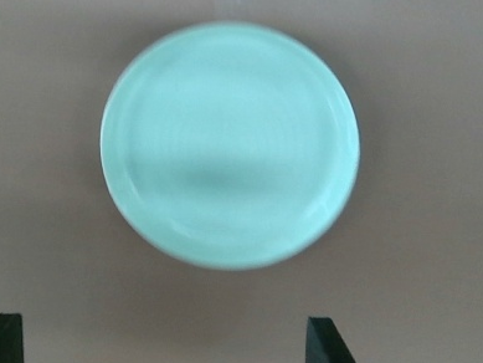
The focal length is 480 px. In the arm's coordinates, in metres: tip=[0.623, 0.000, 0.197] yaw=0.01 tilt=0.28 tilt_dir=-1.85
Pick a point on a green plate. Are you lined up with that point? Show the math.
Green plate: pixel (230, 127)
Going straight down, the gripper lands at: (204, 130)
Gap right in the image ~ 0.020 m
Gap up in the image ~ 0.003 m
Image right, in the arm's axes = (cos(yaw), sin(yaw)) = (cos(0.01), sin(0.01)) = (1.000, 0.010)
Image up, in the arm's axes = (-sin(yaw), cos(yaw)) = (-0.010, 1.000)
Move = gap right * image right + gap up * image up = 0.020 * (1.000, 0.010) + 0.003 * (-0.010, 1.000) = (0.020, 0.003) m
Goal = tip + move = (0.623, 0.000) + (0.020, 0.003) = (0.643, 0.003) m
Length of the move = sqrt(0.020**2 + 0.003**2) = 0.02022 m
Lined up (within 0.02 m)? 0.02022 >= 0.02, so no
